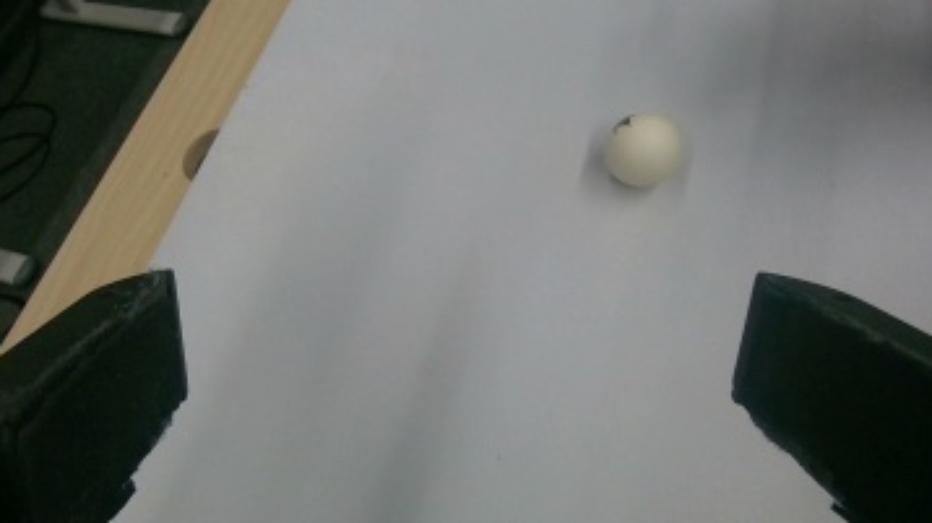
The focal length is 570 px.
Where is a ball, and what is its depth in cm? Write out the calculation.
Position in the image: (644, 149)
Endpoints: (600, 150), (683, 150)
Size in the image = 683 - 600 = 83 px
Physical size: about 4.3 cm
Distance = focal length * physical size / size in the image = 570 * 4.3 / 83 = 29.5 cm
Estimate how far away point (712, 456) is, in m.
0.264
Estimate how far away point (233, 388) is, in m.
0.327
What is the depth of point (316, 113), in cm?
40.1
